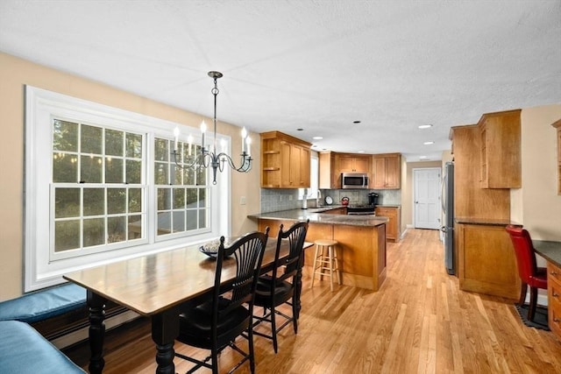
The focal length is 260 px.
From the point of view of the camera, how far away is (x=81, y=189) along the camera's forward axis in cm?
241

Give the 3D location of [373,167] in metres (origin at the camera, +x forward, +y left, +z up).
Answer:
(7.23, -2.55, 0.53)

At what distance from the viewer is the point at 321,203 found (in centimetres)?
709

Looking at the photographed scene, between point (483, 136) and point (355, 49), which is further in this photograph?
point (483, 136)

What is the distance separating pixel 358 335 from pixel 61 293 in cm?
249

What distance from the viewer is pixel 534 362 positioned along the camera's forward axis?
6.67 ft

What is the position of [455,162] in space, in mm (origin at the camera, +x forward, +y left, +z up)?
(3977, -2631, 369)

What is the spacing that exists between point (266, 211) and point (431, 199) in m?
6.16

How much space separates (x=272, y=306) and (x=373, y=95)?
2250 mm

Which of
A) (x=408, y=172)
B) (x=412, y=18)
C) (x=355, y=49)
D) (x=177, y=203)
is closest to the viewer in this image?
(x=412, y=18)

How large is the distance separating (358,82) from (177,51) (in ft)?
5.01

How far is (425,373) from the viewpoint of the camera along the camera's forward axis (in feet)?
6.29

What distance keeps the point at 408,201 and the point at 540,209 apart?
5.63 m

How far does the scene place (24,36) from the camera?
1.69 metres

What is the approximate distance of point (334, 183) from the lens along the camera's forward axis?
7.00 m

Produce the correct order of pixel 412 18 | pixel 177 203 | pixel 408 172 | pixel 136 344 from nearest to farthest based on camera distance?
pixel 412 18 < pixel 136 344 < pixel 177 203 < pixel 408 172

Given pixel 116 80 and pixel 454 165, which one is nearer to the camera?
pixel 116 80

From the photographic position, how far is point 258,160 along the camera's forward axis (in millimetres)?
4551

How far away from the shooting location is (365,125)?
4.00 metres

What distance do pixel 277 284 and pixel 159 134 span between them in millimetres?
2113

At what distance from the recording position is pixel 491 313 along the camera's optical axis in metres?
2.86

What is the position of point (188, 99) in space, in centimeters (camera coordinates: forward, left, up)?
(287, 99, 95)

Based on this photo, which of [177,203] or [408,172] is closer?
[177,203]
